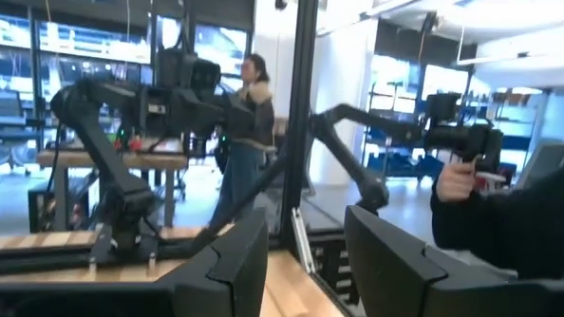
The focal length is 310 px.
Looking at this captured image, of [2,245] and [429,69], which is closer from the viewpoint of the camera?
[2,245]

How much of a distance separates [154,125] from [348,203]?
3.734m

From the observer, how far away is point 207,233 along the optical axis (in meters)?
0.682

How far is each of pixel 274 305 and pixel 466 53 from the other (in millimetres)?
5503

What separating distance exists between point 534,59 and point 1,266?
5656 millimetres

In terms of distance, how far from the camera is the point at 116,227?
606mm

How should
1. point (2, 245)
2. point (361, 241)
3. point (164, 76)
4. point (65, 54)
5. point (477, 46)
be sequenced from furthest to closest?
point (477, 46) > point (65, 54) > point (2, 245) > point (164, 76) > point (361, 241)

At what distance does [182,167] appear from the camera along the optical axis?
1.863 meters

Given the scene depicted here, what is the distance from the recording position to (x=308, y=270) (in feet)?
2.154

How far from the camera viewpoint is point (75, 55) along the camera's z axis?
3.646 metres

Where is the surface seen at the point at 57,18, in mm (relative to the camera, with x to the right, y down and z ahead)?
(-2596, -1618, 3555)

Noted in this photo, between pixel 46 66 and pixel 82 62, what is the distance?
1.283 feet

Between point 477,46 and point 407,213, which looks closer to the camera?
point 407,213

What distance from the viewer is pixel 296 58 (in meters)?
0.679

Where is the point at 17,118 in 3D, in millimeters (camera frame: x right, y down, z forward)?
(-3086, -470, 3560)

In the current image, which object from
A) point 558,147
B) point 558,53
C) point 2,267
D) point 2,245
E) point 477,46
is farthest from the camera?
point 477,46

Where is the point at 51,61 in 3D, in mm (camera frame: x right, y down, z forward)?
(-2701, -1140, 3595)

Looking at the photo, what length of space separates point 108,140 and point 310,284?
518 mm

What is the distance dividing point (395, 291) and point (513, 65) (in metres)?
5.633

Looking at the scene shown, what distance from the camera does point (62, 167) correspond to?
1741 millimetres

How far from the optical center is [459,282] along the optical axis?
0.186 ft

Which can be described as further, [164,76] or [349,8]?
[349,8]

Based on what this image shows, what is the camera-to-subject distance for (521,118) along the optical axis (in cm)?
435.7
